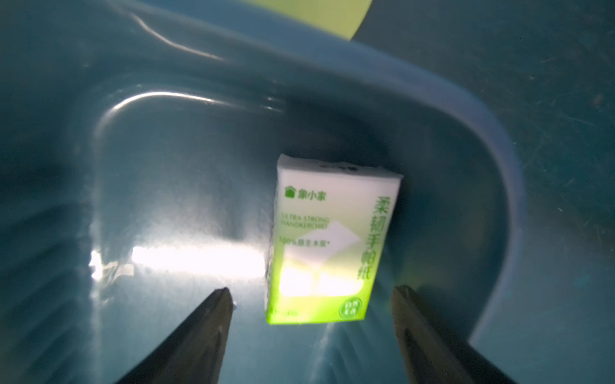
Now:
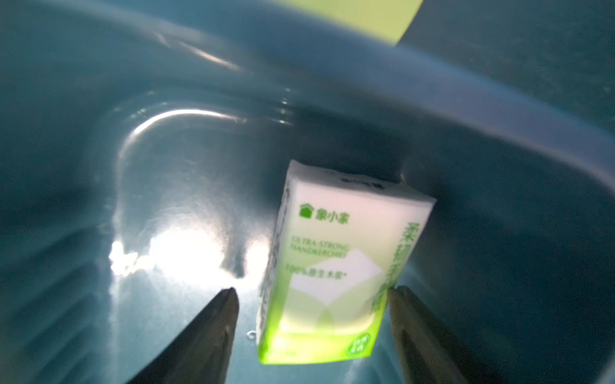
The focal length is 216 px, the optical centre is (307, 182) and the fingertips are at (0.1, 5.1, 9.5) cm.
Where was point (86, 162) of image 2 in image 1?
[63, 140]
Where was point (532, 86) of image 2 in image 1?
[471, 75]
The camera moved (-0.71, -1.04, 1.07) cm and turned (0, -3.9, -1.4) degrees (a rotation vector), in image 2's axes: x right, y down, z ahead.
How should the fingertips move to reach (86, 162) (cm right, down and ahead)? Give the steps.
Same point in image 1: (63, 140)
Lens distortion: small
Corrected for the turn = (63, 140) rotated by (0, 3.9, 1.4) degrees = (95, 138)
Parallax in y = 138 - 162 = -24 px
Pixels from centre = 138 - 182 = -44 px
Depth = (focal length * move down - pixels from centre * move ahead) / parallax = (216 * (-1.04) - (-44) * 1.07) / (-24) = (-224.64 - (-47.08)) / (-24) = -177.56 / (-24) = 7.4 cm
Right of the camera = (x - centre x) * depth / focal length = (86 - 307) * 7.4 / 216 = -7.6 cm
Down from the camera = (y - centre y) * depth / focal length = (162 - 182) * 7.4 / 216 = -0.7 cm
Offset = (right, down, depth) - fingertips = (-7.6, -0.7, 7.4) - (0.1, 5.1, 9.5) = (-7.7, -5.8, -2.1) cm
Between the fingers? no
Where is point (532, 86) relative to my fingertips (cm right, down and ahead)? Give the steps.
Same point in image 1: (471, 75)
Lens distortion: small
Corrected for the turn = (471, 75) rotated by (0, 3.9, 1.4) degrees = (498, 73)
Parallax in x = 498 - 532 = -34 px
Pixels from centre = 498 - 307 = 191 px
Depth = (focal length * move right - pixels from centre * move ahead) / parallax = (216 * (-0.71) - 191 * 1.07) / (-34) = (-153.36 - 204.37) / (-34) = -357.73 / (-34) = 10.5 cm
Right of the camera: about 11.0 cm
Down from the camera: about -4.3 cm
Offset = (right, down, depth) - fingertips = (11.0, -4.3, 10.5) - (0.1, 5.1, 9.5) = (10.9, -9.4, 1.0) cm
Between the fingers? no
